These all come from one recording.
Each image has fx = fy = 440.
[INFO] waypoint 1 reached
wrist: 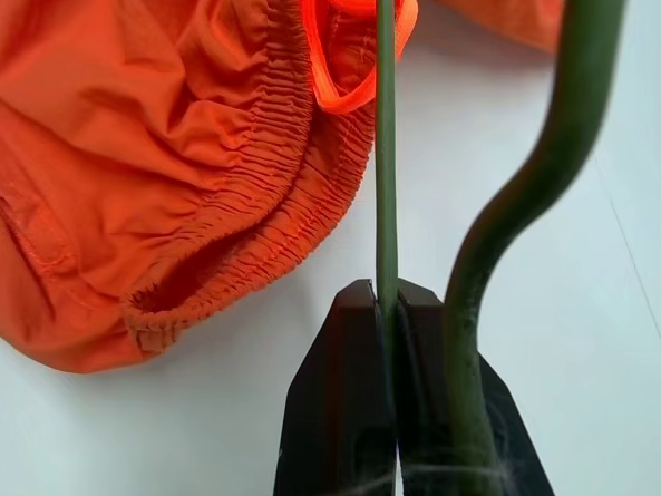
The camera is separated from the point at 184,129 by 130 mm.
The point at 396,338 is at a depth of 74 mm.
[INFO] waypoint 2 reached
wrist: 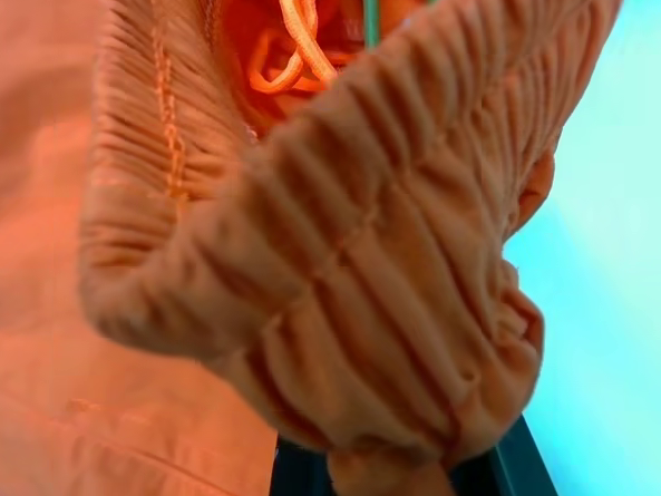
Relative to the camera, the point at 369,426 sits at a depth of 59 mm.
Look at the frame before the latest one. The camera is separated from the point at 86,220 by 133 mm.
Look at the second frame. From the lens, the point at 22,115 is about 192 mm away.
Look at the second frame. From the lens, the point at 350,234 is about 60 mm away.
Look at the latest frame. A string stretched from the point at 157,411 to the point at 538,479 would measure 123 mm.
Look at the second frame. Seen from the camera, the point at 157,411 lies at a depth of 145 mm.
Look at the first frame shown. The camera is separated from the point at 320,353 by 69 mm.
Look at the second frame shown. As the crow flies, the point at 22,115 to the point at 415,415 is 213 mm.
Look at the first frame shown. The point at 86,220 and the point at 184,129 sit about 41 mm from each other.
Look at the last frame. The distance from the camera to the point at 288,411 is 62 mm.
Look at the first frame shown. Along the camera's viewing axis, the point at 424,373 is 64 mm out.
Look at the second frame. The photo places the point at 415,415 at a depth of 60 mm.
